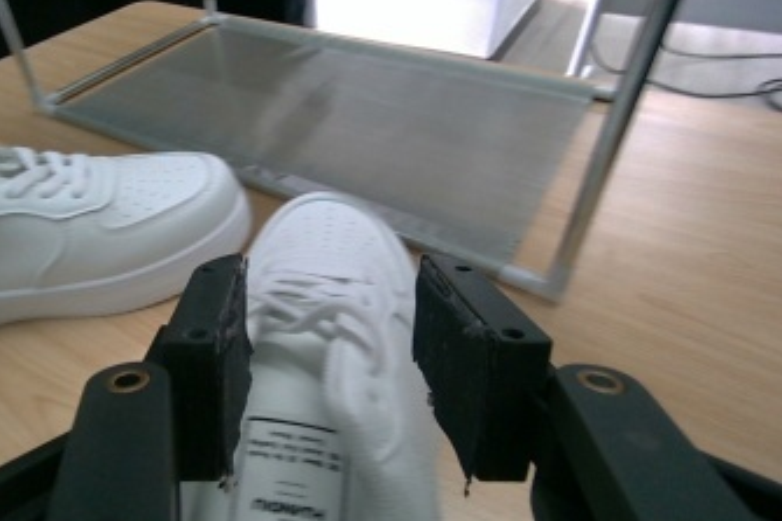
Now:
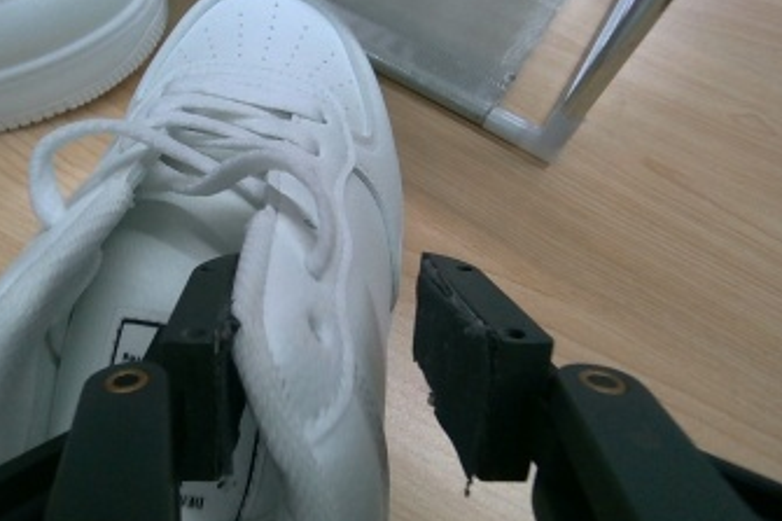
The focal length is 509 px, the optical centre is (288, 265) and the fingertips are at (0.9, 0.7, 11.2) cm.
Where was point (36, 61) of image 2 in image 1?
[164, 260]
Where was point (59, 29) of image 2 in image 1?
[182, 238]
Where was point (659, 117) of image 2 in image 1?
[646, 261]
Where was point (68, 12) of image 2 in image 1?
[189, 227]
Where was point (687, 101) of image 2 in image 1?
[667, 247]
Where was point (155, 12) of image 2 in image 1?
[244, 221]
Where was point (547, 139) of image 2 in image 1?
[552, 285]
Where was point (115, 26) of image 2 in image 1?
[218, 233]
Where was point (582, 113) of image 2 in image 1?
[572, 263]
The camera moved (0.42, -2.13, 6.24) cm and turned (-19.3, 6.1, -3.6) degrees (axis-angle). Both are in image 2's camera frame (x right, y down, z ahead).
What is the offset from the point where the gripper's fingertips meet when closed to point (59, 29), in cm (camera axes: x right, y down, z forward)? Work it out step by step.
Match in image 1: (182, 238)
Lens distortion: small
Corrected for the turn = (182, 238) rotated by (19.3, -6.1, 3.6) degrees = (120, 43)
Shift in x = 120 - 59 = 61 px
Pixels from centre = 120 - 288 = -168 px
Depth = (focal length · move right - pixels from centre · move ahead) / shift = (509 · 0.42 - (-168) · 6.24) / 61 = (213.78 - (-1048.32)) / 61 = 1262.1 / 61 = 20.7 cm
Right of the camera = (x - centre x) · depth / focal length = (59 - 288) · 20.7 / 509 = -9.3 cm
Down from the camera = (y - centre y) · depth / focal length = (29 - 265) · 20.7 / 509 = -9.6 cm
From the fingertips = (right, down, depth) - fingertips = (-9.3, -9.6, 20.7) - (0.9, 0.7, 11.2) = (-10.2, -10.3, 9.5) cm
If I closed now, would that point be between the fingertips? no
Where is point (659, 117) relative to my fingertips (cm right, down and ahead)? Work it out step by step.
Match in image 1: (646, 261)
Lens distortion: small
Corrected for the turn = (646, 261) rotated by (19.3, -6.1, 3.6) degrees = (591, 110)
Shift in x = 591 - 659 = -68 px
Pixels from centre = 591 - 288 = 303 px
Depth = (focal length · move right - pixels from centre · move ahead) / shift = (509 · 0.42 - 303 · 6.24) / (-68) = (213.78 - 1890.72) / (-68) = -1676.94 / (-68) = 24.7 cm
Right of the camera ≈ 18.2 cm
Down from the camera ≈ -7.2 cm
From the fingertips = (right, down, depth) - fingertips = (18.2, -7.2, 24.7) - (0.9, 0.7, 11.2) = (17.3, -7.9, 13.5) cm
If I closed now, would that point be between the fingertips? no
